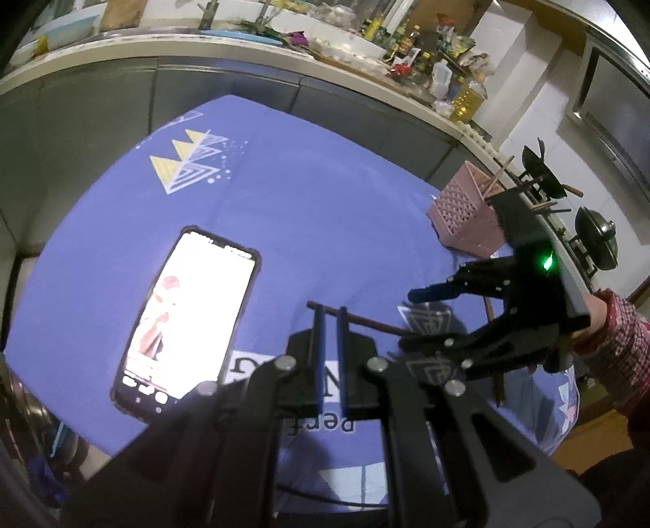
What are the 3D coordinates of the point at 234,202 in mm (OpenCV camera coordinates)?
(-99, -57, 247)

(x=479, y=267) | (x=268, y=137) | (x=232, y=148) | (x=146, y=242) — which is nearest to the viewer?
(x=146, y=242)

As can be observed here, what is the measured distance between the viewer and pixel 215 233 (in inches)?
8.48

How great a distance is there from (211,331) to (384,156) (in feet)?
2.917

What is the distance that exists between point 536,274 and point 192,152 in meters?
0.366

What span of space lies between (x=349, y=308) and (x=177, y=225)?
18.1 cm

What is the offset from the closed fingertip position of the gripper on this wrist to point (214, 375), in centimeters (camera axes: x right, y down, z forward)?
(-7.8, 4.6, 1.4)

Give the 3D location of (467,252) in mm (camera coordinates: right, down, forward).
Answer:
(251, -7, 407)

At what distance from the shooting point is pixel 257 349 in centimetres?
17.6

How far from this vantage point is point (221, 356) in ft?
0.506

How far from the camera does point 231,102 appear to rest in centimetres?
39.7

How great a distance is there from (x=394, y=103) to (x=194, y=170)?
27.43 inches

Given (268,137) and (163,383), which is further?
(268,137)

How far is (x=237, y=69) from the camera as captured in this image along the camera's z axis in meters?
0.448

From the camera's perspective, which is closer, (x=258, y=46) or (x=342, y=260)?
(x=342, y=260)

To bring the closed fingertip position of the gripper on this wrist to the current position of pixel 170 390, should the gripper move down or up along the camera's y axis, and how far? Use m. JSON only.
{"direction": "down", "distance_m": 0.053}

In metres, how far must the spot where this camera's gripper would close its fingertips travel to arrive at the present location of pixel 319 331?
0.043

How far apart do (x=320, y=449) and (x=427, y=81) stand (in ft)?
4.641

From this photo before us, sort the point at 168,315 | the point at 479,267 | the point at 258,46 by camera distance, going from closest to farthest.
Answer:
the point at 168,315 < the point at 479,267 < the point at 258,46

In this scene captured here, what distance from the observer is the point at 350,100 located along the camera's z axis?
25.05 inches

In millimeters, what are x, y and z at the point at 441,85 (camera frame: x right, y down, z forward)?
(564, -861, 952)

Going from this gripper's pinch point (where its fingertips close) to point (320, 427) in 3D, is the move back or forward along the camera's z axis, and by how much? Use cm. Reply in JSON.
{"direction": "forward", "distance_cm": 3.1}

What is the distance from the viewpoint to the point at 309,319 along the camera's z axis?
210 mm

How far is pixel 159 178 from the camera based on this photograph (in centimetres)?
21.8

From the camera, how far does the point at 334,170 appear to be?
14.63 inches

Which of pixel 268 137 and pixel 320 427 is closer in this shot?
pixel 320 427

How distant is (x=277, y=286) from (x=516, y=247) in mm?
186
